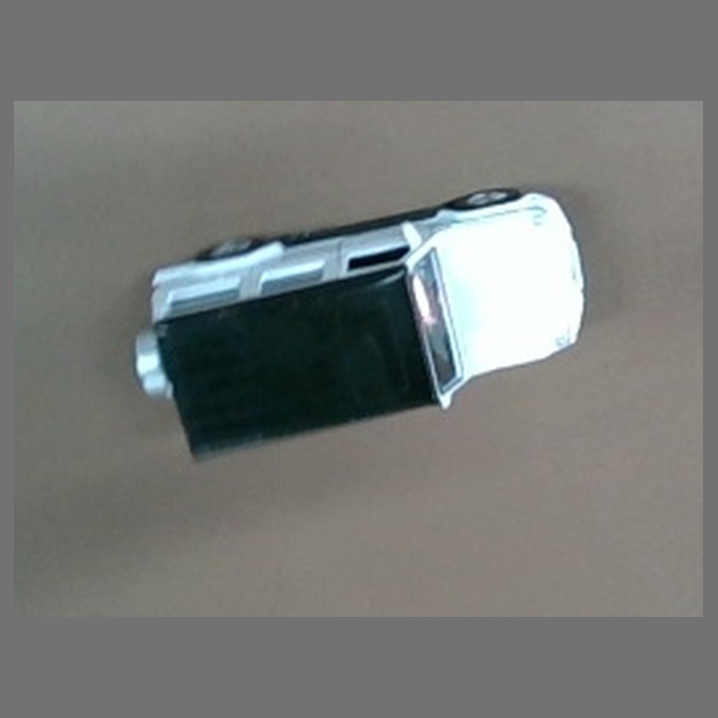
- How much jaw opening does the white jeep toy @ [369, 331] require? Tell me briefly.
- 0.058m wide.
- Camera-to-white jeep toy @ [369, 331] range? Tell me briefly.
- Around 0.286m.
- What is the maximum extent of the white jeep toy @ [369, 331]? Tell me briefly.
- Best guess, 0.132m.
